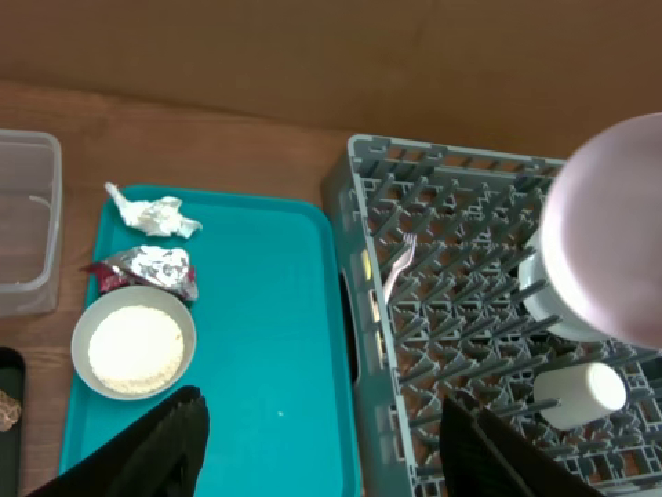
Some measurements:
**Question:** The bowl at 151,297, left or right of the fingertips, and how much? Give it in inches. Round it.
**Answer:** 8 inches to the left

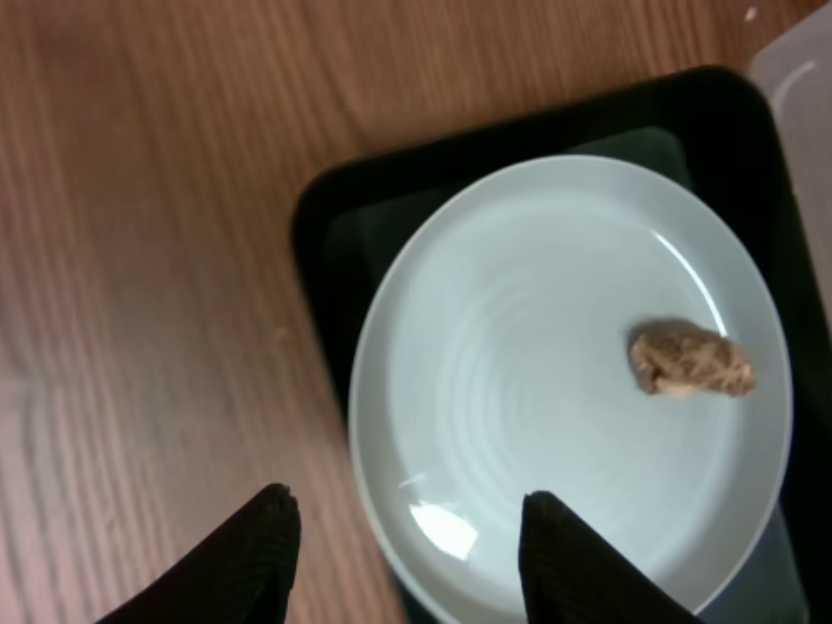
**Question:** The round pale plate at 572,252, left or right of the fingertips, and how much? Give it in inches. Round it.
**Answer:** 3 inches to the right

